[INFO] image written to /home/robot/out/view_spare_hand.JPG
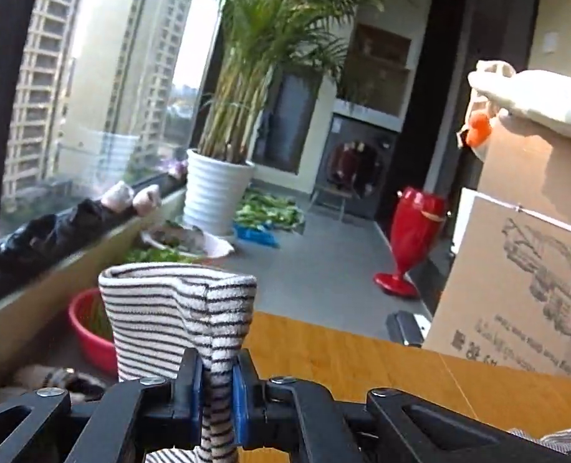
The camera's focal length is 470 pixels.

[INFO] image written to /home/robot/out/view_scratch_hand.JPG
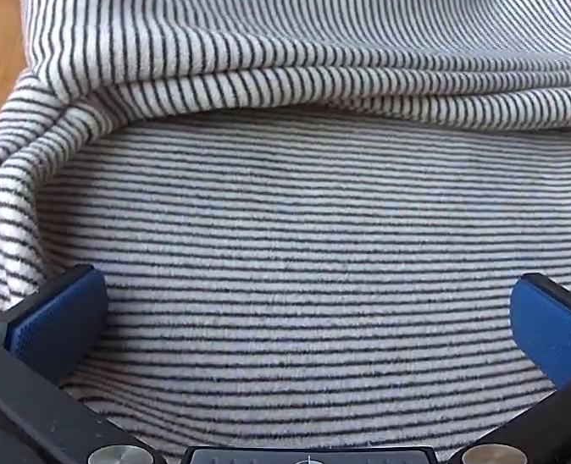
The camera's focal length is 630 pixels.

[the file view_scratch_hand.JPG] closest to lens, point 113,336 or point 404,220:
Point 113,336
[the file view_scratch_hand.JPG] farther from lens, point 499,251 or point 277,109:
Point 277,109
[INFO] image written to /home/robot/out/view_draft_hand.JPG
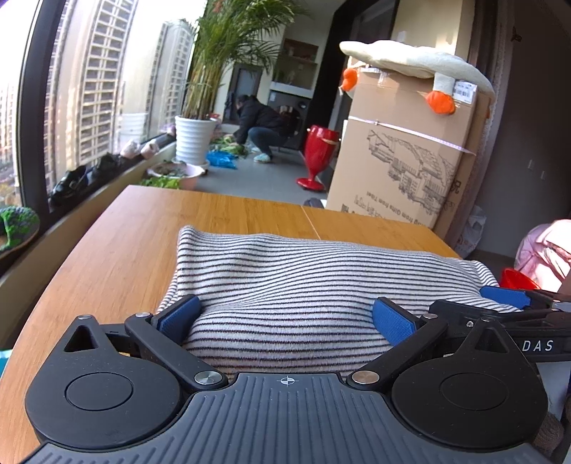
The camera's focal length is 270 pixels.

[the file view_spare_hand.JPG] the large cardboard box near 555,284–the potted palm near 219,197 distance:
5.0ft
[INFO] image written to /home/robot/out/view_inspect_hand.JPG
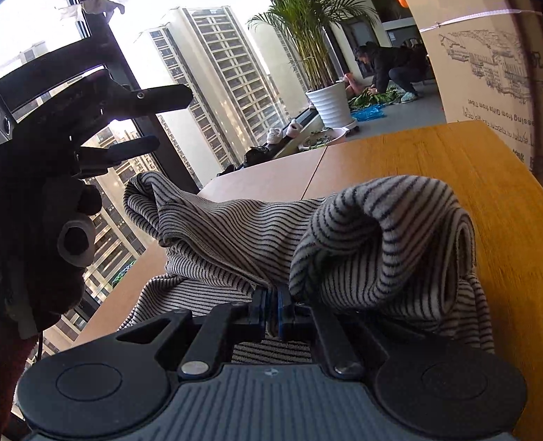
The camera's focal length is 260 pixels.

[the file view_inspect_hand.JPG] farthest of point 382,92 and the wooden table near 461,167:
Point 382,92
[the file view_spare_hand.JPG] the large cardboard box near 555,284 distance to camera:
2.8ft
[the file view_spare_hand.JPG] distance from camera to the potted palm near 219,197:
6.8ft
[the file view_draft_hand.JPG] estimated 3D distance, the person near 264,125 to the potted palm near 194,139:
3.3ft
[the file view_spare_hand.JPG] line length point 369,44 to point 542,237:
11.8ft
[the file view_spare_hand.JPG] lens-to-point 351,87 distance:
13.5ft
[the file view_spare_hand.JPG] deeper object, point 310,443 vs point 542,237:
Point 542,237
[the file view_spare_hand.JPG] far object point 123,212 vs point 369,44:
Point 369,44
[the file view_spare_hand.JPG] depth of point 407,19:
12.8ft
